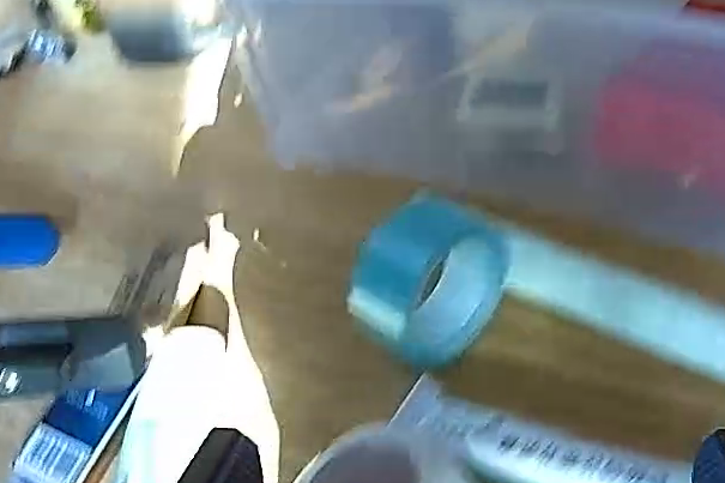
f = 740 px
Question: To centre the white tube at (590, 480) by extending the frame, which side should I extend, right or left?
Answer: right

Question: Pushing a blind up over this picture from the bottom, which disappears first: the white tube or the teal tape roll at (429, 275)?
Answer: the white tube

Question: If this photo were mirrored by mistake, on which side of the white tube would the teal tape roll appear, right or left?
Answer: right

